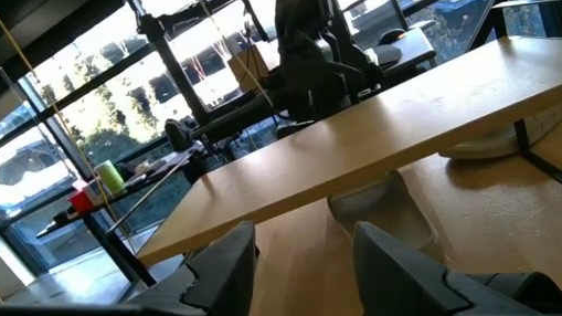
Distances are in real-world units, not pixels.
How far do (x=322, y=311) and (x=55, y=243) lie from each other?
4.188 meters

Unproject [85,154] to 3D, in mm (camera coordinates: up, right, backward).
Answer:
(36, -1851, -3335)

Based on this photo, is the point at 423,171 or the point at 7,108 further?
the point at 7,108

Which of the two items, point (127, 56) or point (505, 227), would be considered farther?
point (127, 56)

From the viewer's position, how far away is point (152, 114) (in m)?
3.150

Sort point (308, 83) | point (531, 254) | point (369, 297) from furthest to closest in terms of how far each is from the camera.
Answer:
point (308, 83), point (531, 254), point (369, 297)

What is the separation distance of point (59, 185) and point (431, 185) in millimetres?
3836

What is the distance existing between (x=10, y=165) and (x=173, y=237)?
4.065 metres

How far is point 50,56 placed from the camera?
313.5cm

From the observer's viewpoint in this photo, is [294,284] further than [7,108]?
No

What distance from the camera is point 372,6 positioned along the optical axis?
7.972ft

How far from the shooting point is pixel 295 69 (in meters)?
0.494

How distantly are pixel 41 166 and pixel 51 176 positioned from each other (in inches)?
5.19

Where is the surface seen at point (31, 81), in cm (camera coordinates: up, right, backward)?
(70.0, -227.8, -322.2)

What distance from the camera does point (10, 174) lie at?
3493 mm

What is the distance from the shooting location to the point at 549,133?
1.485ft

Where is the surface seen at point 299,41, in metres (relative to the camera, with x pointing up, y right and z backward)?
(0.153, 0.024, -0.478)

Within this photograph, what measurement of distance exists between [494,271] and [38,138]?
3953mm

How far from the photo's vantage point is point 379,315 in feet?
0.276

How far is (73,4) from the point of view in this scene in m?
2.916

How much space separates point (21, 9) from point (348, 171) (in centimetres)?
362.6

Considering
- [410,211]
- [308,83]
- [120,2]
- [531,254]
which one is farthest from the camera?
[120,2]

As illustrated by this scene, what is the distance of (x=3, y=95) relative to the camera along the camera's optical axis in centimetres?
325.7
